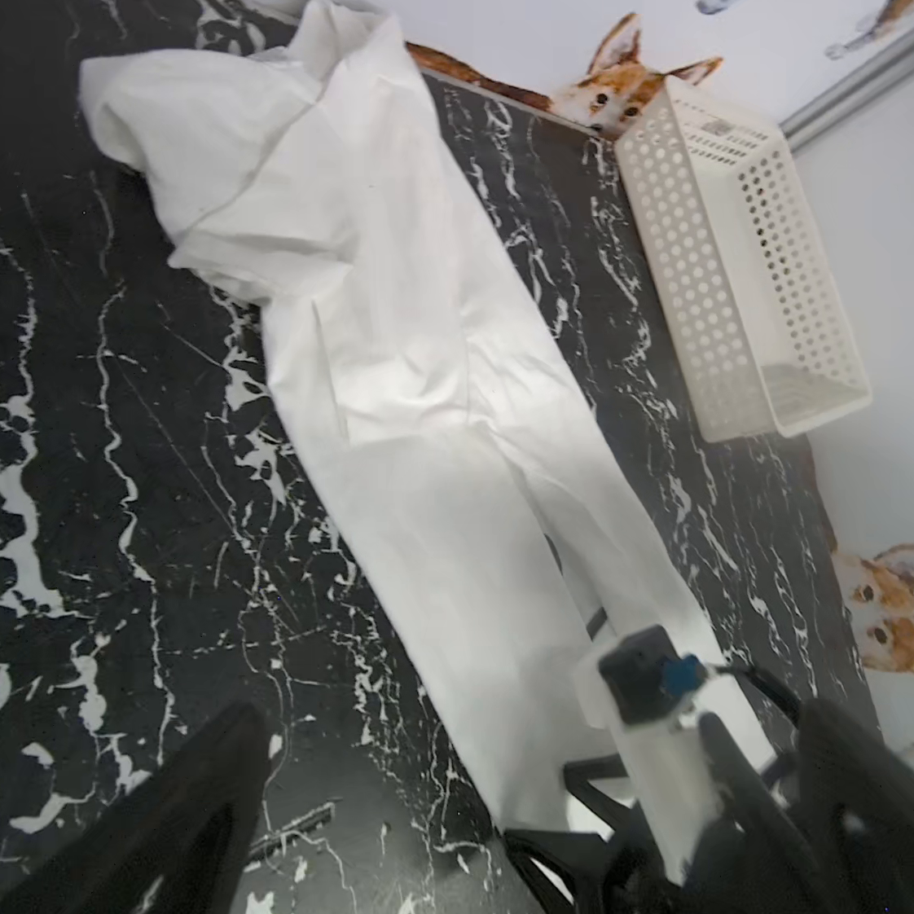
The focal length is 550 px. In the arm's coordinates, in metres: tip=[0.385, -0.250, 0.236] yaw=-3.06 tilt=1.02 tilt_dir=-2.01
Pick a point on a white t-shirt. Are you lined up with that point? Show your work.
White t-shirt: pixel (378, 322)
Going straight down, the gripper lands at: (237, 676)
Gap right in the picture ≈ 0.043 m
Gap up in the picture ≈ 0.187 m
Picture right, in the arm's axes = (cos(yaw), sin(yaw)) = (cos(-3.06), sin(-3.06)) = (-0.997, -0.082)
Picture up, in the arm's axes = (-sin(yaw), cos(yaw)) = (0.082, -0.997)
Move = gap right × picture right + gap up × picture up = 0.043 × (-0.997, -0.082) + 0.187 × (0.082, -0.997) = (-0.028, -0.190) m
Goal = tip + move = (0.385, -0.250) + (-0.028, -0.190) = (0.357, -0.440) m
Length of the move = √((-0.028)² + (-0.190)²) = 0.192 m
Lined up (within 0.02 m)? 0.192 ≥ 0.02, so no
